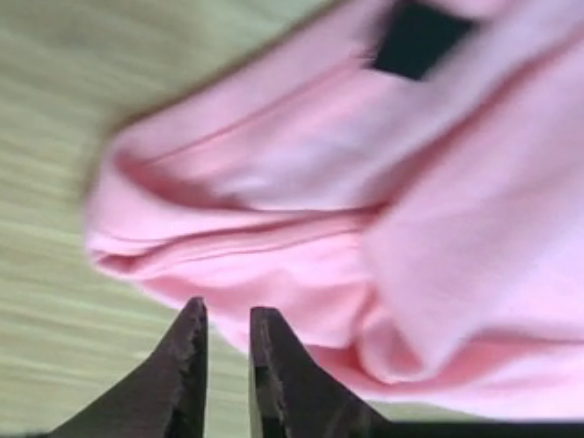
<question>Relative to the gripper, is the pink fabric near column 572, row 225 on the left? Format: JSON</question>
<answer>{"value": false}</answer>
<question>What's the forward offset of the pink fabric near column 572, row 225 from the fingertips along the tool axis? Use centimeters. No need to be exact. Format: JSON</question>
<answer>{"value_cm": 4}</answer>
